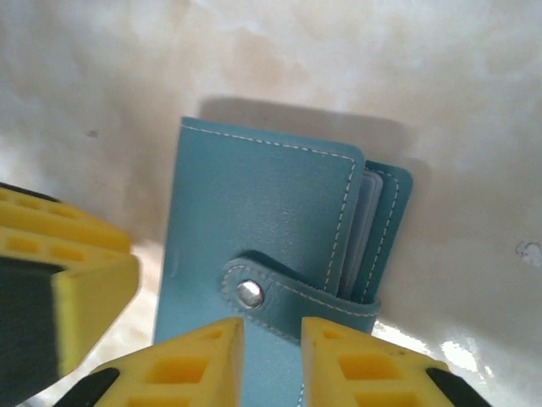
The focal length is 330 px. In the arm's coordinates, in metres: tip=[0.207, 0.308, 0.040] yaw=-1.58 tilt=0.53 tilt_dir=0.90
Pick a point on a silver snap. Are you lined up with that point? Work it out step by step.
Silver snap: pixel (249, 292)
Where the gripper would land: (289, 315)
Gap right in the image ≈ -0.013 m
Gap up in the image ≈ 0.006 m
Image right, in the arm's axes = (cos(yaw), sin(yaw)) = (cos(-1.58), sin(-1.58)) = (-0.009, -1.000)
Image up, in the arm's axes = (-sin(yaw), cos(yaw)) = (1.000, -0.009)
Move = gap right × image right + gap up × image up = -0.013 × (-0.009, -1.000) + 0.006 × (1.000, -0.009) = (0.006, 0.013) m
Target = tip + move = (0.207, 0.308) + (0.006, 0.013) = (0.213, 0.321) m
Length of the move = √(0.006² + 0.013²) = 0.014 m
Lined up (within 0.02 m)? 0.014 < 0.02, so yes
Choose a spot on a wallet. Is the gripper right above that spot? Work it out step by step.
Wallet: pixel (284, 220)
Where the gripper would land: (289, 315)
Gap right in the image ≈ -0.002 m
Gap up in the image ≈ 0.030 m
Image right, in the arm's axes = (cos(yaw), sin(yaw)) = (cos(-1.58), sin(-1.58)) = (-0.009, -1.000)
Image up, in the arm's axes = (-sin(yaw), cos(yaw)) = (1.000, -0.009)
Move = gap right × image right + gap up × image up = -0.002 × (-0.009, -1.000) + 0.030 × (1.000, -0.009) = (0.030, 0.002) m
Target = tip + move = (0.207, 0.308) + (0.030, 0.002) = (0.237, 0.310) m
Length of the move = √(0.030² + 0.002²) = 0.030 m
Lined up (within 0.02 m)? 0.030 ≥ 0.02, so no
